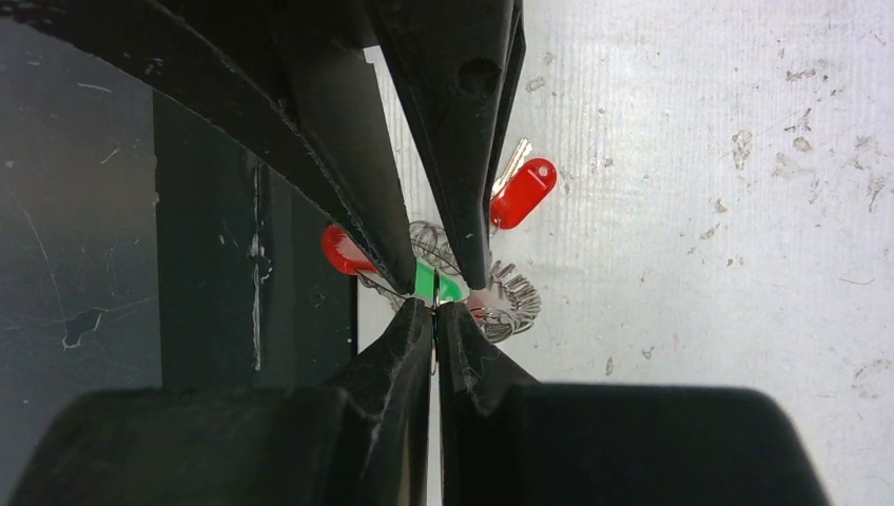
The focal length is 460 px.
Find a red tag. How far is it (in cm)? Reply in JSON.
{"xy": [531, 183], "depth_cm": 27.3}
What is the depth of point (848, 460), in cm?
26.5
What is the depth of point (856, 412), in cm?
26.2
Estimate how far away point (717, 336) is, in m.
0.268
